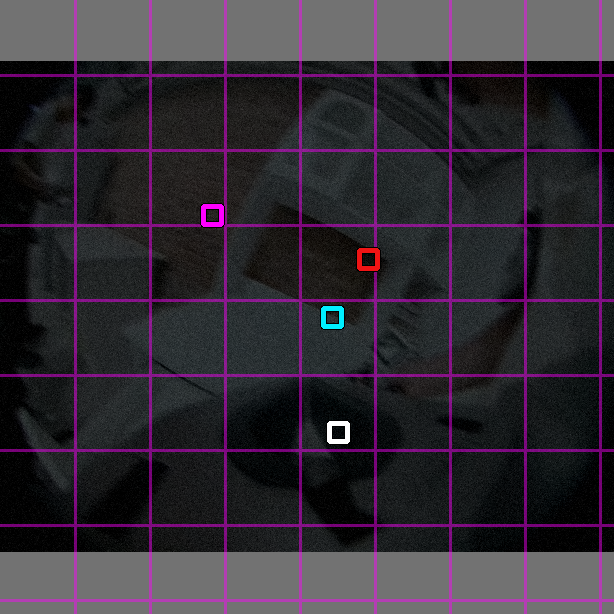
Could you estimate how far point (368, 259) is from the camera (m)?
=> About 0.817 metres
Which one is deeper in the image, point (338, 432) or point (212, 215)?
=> Point (212, 215)
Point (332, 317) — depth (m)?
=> About 0.811 metres
